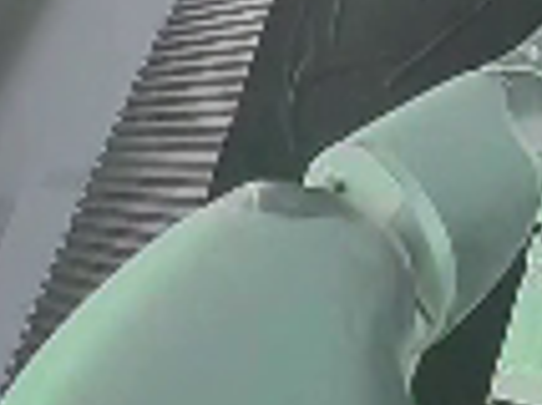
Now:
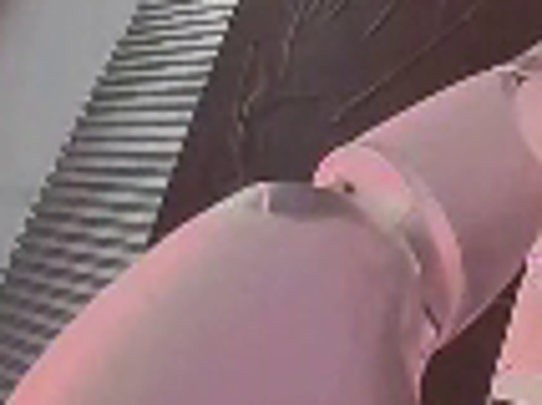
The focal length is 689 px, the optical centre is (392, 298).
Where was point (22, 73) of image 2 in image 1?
[72, 55]
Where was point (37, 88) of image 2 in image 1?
[87, 70]
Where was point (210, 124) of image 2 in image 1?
[260, 95]
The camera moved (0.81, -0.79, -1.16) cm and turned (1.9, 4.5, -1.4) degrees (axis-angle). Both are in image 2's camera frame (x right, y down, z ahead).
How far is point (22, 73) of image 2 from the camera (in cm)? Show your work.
Match in image 1: (72, 55)
Lens distortion: too large to triangulate
Estimated depth ≈ 167.2 cm
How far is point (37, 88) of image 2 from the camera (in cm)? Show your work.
Match in image 1: (87, 70)
Lens distortion: too large to triangulate
Estimated depth ≈ 167.4 cm
